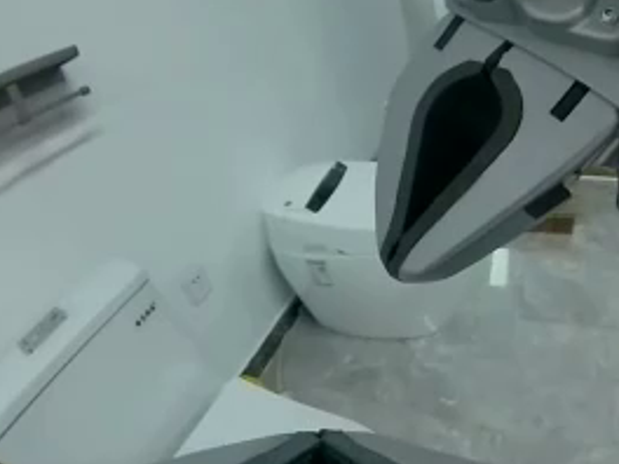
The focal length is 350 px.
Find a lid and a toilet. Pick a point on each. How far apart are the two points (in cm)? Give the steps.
Lid: pixel (90, 308), depth ≈ 48.3 cm
Toilet: pixel (317, 214), depth ≈ 98.9 cm
Gap across the image ≈ 39.3 cm
Depth gap = 98.9 - 48.3 = 50.6 cm
Straight-line distance = sqrt(gap across the image^2 + depth gap^2) = sqrt(39.3^2 + 50.6^2) = 64.1 cm
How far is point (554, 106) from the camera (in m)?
0.098
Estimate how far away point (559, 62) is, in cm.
9.5
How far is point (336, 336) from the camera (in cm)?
127.1
